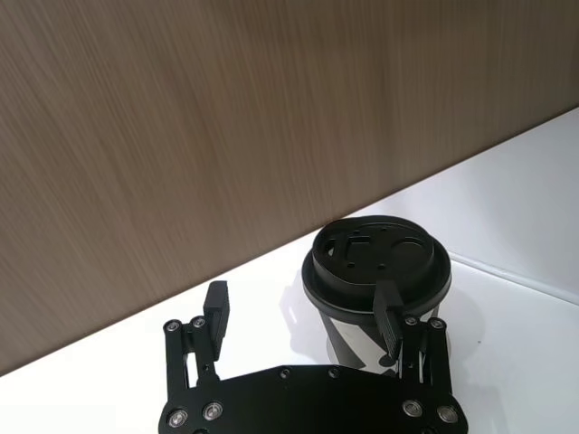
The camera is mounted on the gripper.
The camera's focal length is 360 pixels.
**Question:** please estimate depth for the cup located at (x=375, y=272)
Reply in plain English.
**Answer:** From the look of it, the cup located at (x=375, y=272) is 19.3cm from the camera.

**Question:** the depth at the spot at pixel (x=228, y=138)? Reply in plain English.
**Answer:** The camera's distance to the spot at pixel (x=228, y=138) comes out to 35.2cm.

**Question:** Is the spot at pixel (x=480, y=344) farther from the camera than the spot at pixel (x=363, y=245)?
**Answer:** Yes

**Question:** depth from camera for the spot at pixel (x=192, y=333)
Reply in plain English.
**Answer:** The camera is separated from the spot at pixel (x=192, y=333) by 15.1cm.

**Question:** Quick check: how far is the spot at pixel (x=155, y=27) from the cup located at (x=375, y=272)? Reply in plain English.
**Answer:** Taking depth into account, the spot at pixel (x=155, y=27) and the cup located at (x=375, y=272) are 25.9cm apart.

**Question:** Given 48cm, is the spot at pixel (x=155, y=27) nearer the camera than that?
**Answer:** Yes

